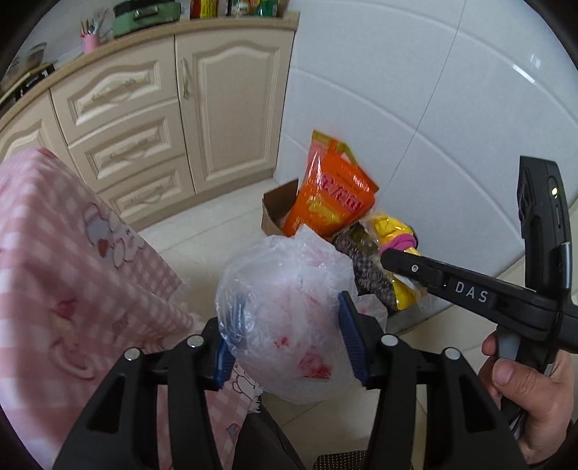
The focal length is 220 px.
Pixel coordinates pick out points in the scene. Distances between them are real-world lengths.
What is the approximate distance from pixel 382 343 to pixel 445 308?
27.10 inches

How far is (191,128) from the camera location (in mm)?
639

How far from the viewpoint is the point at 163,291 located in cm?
31.9

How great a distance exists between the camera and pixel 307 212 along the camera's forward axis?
0.730 meters

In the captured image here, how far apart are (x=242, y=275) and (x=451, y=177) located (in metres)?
0.523

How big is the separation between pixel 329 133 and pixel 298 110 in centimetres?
17.5

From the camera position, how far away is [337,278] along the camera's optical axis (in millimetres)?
117

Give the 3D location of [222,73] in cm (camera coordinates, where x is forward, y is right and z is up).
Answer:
(53.9, -22.1, 54.3)

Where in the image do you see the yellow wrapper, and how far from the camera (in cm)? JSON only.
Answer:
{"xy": [392, 228], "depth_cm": 17.7}

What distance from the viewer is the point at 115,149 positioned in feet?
1.652

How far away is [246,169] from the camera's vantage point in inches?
37.63

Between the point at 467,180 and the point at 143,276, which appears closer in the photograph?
the point at 143,276

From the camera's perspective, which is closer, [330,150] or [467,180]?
[467,180]

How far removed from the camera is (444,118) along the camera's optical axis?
346 mm

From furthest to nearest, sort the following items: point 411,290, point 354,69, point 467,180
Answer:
point 354,69 > point 467,180 > point 411,290

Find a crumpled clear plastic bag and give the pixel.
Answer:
[285,315]

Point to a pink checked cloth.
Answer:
(65, 275)

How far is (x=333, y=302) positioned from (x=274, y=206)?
0.763m

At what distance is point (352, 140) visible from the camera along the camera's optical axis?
1.994 feet

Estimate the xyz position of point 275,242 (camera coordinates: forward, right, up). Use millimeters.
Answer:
(125, -9, 0)
